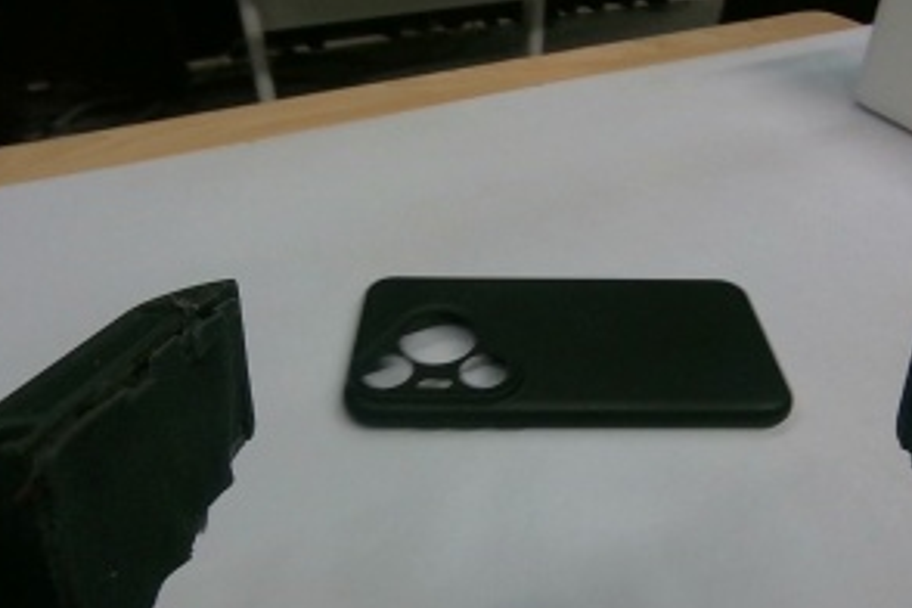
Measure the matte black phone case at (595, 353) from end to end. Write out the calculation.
Real size ≈ 15.9 cm
Edges: (355, 353), (770, 353)
Apparent size = 770 − 355 = 415 px
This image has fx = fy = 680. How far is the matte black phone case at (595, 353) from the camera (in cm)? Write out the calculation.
Depth = focal length × real size / apparent size = 680 × 15.9 / 415 = 26.1 cm
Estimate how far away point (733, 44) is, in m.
0.601
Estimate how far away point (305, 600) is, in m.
0.193
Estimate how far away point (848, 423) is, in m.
0.248
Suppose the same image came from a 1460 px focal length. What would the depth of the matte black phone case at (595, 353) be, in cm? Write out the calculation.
Depth = focal length × real size / apparent size = 1460 × 15.9 / 415 = 55.9 cm
